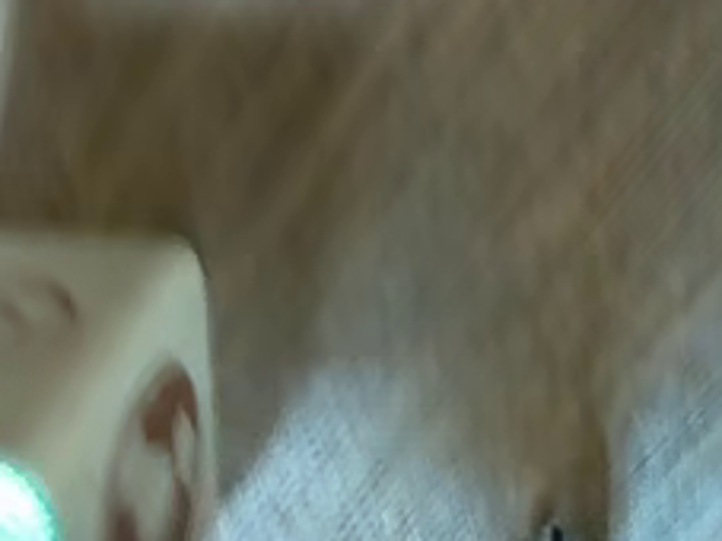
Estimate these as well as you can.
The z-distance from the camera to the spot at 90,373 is 7 centimeters.
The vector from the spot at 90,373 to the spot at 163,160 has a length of 2 centimeters.
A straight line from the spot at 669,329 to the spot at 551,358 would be 1 centimeter long.
